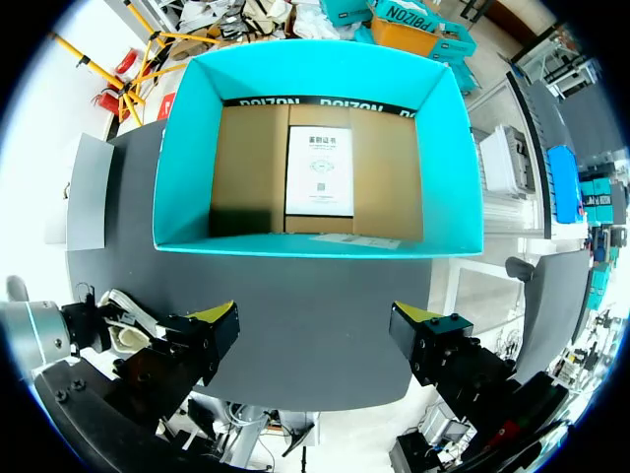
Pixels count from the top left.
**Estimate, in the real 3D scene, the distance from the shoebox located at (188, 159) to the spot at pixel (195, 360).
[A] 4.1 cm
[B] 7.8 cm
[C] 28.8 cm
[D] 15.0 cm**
[C]

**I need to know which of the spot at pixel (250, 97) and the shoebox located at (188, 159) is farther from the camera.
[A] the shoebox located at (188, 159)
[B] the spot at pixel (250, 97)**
[B]

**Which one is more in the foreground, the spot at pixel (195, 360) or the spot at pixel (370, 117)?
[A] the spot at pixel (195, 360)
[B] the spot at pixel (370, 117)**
[A]

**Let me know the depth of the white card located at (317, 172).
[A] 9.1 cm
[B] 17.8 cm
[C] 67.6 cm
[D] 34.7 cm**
[D]

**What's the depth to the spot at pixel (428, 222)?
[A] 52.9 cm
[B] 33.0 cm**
[B]

